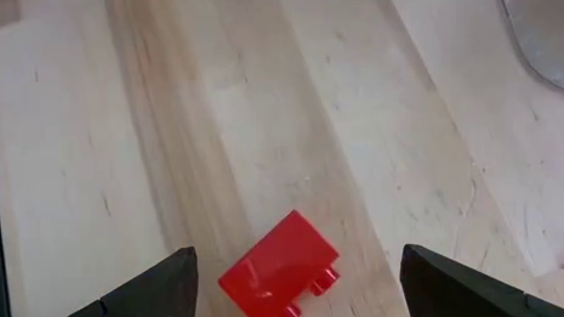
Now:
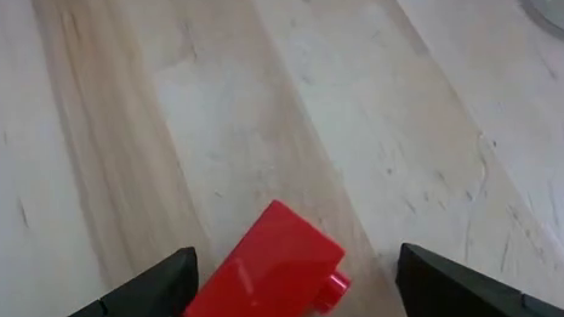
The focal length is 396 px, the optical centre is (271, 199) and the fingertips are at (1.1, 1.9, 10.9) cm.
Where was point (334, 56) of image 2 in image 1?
[359, 88]
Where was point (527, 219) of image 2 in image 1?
[504, 232]
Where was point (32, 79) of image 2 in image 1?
[112, 92]
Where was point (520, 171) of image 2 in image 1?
[502, 194]
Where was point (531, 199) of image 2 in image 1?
[509, 217]
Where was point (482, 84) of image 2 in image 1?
[478, 121]
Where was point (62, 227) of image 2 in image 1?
[137, 214]
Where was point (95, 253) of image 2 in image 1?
[162, 235]
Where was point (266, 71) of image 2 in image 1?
[303, 98]
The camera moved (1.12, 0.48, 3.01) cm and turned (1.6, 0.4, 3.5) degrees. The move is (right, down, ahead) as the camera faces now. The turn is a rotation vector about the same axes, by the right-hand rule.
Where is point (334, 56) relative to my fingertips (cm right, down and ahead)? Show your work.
Same point in image 1: (359, 88)
Lens distortion: small
Without the rotation = (359, 88) rotated by (-1.6, -0.4, -3.5) degrees = (349, 95)
Parallax in y = 95 - 56 = 39 px
Pixels from centre = 95 - 199 = -104 px
Depth = (focal length * move down - pixels from centre * move ahead) / parallax = (396 * 0.48 - (-104) * 3.01) / 39 = (190.08 - (-313.04)) / 39 = 503.12 / 39 = 12.9 cm
Right of the camera = (x - centre x) * depth / focal length = (334 - 271) * 12.9 / 396 = 2.1 cm
Down from the camera = (y - centre y) * depth / focal length = (56 - 199) * 12.9 / 396 = -4.7 cm
Offset = (right, down, depth) - fingertips = (2.1, -4.7, 12.9) - (1.1, 1.9, 10.9) = (1.0, -6.6, 2.0) cm
Between the fingers? no
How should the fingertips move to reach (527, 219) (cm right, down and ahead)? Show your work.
Same point in image 1: (504, 232)
Lens distortion: small
Without the rotation = (504, 232) rotated by (-1.6, -0.4, -3.5) degrees = (503, 229)
Parallax in x = 503 - 527 = -24 px
Pixels from centre = 503 - 271 = 232 px
Depth = (focal length * move right - pixels from centre * move ahead) / parallax = (396 * 1.12 - 232 * 3.01) / (-24) = (443.52 - 698.32) / (-24) = -254.8 / (-24) = 10.6 cm
Right of the camera = (x - centre x) * depth / focal length = (527 - 271) * 10.6 / 396 = 6.9 cm
Down from the camera = (y - centre y) * depth / focal length = (219 - 199) * 10.6 / 396 = 0.5 cm
Offset = (right, down, depth) - fingertips = (6.9, 0.5, 10.6) - (1.1, 1.9, 10.9) = (5.8, -1.4, -0.3) cm
Between the fingers? no
